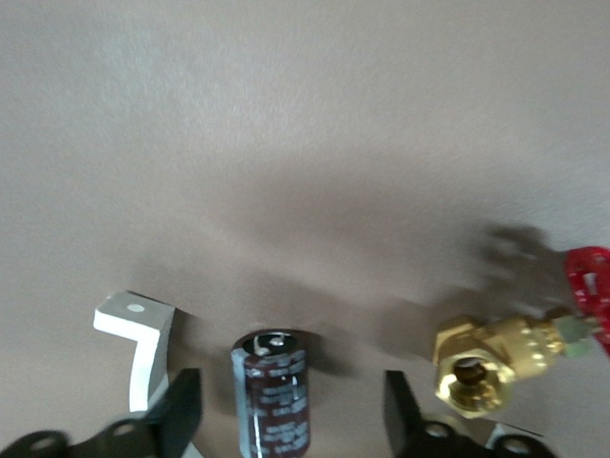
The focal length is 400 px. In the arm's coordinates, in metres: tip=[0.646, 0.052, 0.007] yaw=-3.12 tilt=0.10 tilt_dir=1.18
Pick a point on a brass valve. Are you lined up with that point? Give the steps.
Brass valve: at (483, 364)
Where the gripper would land: (291, 398)
Gap right in the image ≈ 0.071 m
Gap up in the image ≈ 0.024 m
Image right, in the arm's axes = (cos(yaw), sin(yaw)) = (cos(-3.12), sin(-3.12)) = (-1.000, -0.022)
Image up, in the arm's axes = (-sin(yaw), cos(yaw)) = (0.022, -1.000)
Move = gap right · image right + gap up · image up = 0.071 · (-1.000, -0.022) + 0.024 · (0.022, -1.000) = (-0.070, -0.026) m
Target = tip + move = (0.646, 0.052) + (-0.070, -0.026) = (0.576, 0.026) m
Length of the move = √((-0.070)² + (-0.026)²) = 0.075 m
Lined up (within 0.02 m)? 0.075 ≥ 0.02, so no
